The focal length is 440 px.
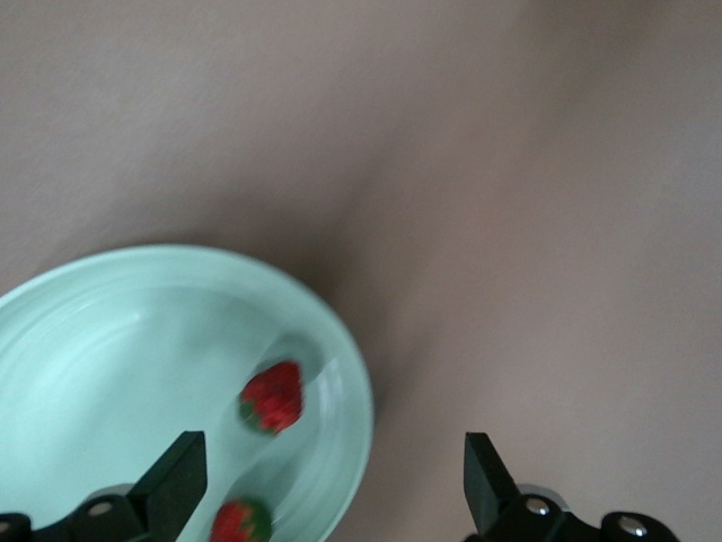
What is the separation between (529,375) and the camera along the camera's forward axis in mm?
303

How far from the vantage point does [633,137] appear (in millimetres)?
298

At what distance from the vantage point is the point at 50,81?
18.5 cm

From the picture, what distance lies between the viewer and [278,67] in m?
0.214

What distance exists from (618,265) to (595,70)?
0.134 meters

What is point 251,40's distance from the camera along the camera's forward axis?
0.682 feet

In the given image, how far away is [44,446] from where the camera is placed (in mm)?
204

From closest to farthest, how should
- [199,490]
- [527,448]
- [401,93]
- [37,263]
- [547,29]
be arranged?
[199,490], [37,263], [401,93], [547,29], [527,448]

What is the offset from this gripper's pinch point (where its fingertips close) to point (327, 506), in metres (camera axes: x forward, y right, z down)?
(0.082, -0.010, 0.068)

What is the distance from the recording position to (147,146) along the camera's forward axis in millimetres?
201

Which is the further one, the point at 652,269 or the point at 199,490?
the point at 652,269

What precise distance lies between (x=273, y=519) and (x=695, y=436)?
363 millimetres

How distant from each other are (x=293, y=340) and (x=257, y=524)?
0.330 ft

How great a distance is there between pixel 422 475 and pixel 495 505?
18.7 centimetres

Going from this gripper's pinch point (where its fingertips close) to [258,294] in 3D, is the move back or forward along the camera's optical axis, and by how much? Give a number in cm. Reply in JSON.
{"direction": "forward", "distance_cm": 5.3}

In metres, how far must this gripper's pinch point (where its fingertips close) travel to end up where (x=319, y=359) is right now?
0.074

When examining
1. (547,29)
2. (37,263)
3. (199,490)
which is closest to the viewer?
(199,490)

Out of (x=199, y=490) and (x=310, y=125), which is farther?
(x=310, y=125)

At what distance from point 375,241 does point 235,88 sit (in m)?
0.105

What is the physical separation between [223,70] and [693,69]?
318mm

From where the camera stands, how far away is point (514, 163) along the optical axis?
27.0 cm

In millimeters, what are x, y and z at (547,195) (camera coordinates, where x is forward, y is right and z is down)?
(282, 119, -52)

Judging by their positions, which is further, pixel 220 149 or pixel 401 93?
pixel 401 93

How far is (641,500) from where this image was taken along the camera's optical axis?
370 mm

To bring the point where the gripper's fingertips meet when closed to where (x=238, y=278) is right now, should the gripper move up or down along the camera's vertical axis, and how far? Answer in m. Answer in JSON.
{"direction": "up", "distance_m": 0.061}

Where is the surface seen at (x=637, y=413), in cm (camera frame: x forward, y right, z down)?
(34.8, 22.0, 11.1)

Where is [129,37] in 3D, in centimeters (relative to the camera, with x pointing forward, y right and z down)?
(19.1, -10.4, -10.5)
